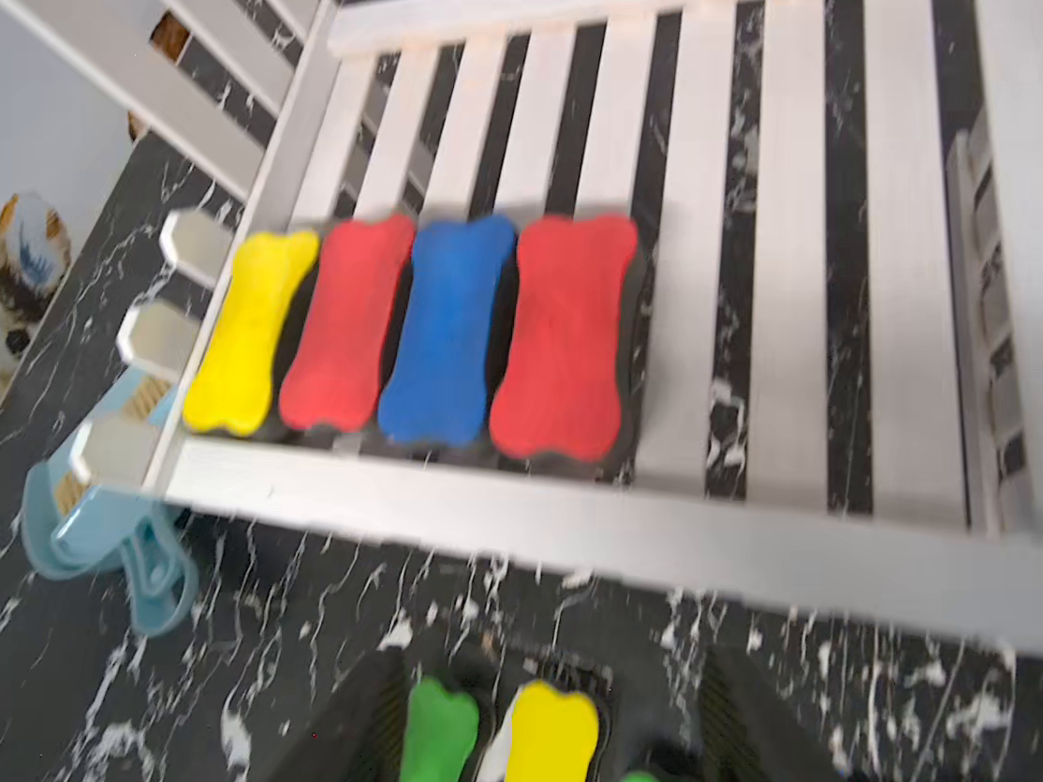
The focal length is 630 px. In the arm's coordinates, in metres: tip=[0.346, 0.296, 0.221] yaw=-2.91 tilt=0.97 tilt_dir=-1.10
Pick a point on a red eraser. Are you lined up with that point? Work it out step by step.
Red eraser: pixel (334, 373)
Spot straight below the gripper: (709, 669)
Gap right in the picture ≈ -0.094 m
Gap up in the picture ≈ 0.079 m
Picture right, in the arm's axes = (cos(yaw), sin(yaw)) = (cos(-2.91), sin(-2.91)) = (-0.973, -0.230)
Picture up, in the arm's axes = (-sin(yaw), cos(yaw)) = (0.230, -0.973)
Move = gap right × picture right + gap up × picture up = -0.094 × (-0.973, -0.230) + 0.079 × (0.230, -0.973) = (0.110, -0.055) m
Goal = tip + move = (0.346, 0.296) + (0.110, -0.055) = (0.456, 0.241) m
Length of the move = √(0.110² + (-0.055)²) = 0.123 m
Lined up (within 0.02 m)? 0.123 ≥ 0.02, so no
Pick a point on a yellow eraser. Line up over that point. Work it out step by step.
Yellow eraser: pixel (228, 400)
Spot straight below the gripper: (709, 669)
Gap right in the picture ≈ -0.136 m
Gap up in the picture ≈ 0.074 m
Picture right, in the arm's axes = (cos(yaw), sin(yaw)) = (cos(-2.91), sin(-2.91)) = (-0.973, -0.230)
Picture up, in the arm's axes = (-sin(yaw), cos(yaw)) = (0.230, -0.973)
Move = gap right × picture right + gap up × picture up = -0.136 × (-0.973, -0.230) + 0.074 × (0.230, -0.973) = (0.149, -0.041) m
Goal = tip + move = (0.346, 0.296) + (0.149, -0.041) = (0.495, 0.255) m
Length of the move = √(0.149² + (-0.041)²) = 0.155 m
Lined up before the move (within 0.02 m)? 0.155 ≥ 0.02, so no
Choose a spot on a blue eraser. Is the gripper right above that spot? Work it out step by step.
Blue eraser: pixel (434, 396)
Spot straight below the gripper: (709, 669)
Gap right in the picture ≈ -0.057 m
Gap up in the picture ≈ 0.067 m
Picture right, in the arm's axes = (cos(yaw), sin(yaw)) = (cos(-2.91), sin(-2.91)) = (-0.973, -0.230)
Picture up, in the arm's axes = (-sin(yaw), cos(yaw)) = (0.230, -0.973)
Move = gap right × picture right + gap up × picture up = -0.057 × (-0.973, -0.230) + 0.067 × (0.230, -0.973) = (0.071, -0.052) m
Goal = tip + move = (0.346, 0.296) + (0.071, -0.052) = (0.417, 0.244) m
Length of the move = √(0.071² + (-0.052)²) = 0.088 m
Lined up (within 0.02 m)? 0.088 ≥ 0.02, so no
